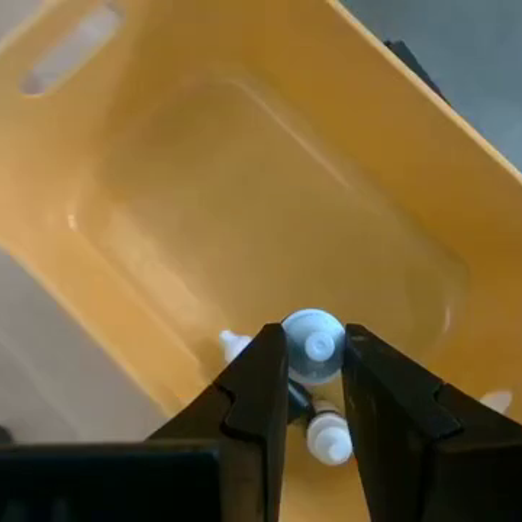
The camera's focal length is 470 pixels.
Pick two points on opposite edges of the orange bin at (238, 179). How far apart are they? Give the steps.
Real size ≈ 14.2 cm
Opposite edges: (139, 384), (405, 69)
Size in the image = √((405 − 139)² + (384 − 69)²) = 412 px
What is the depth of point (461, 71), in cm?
109.5
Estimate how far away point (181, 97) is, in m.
0.227
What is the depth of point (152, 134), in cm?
22.6
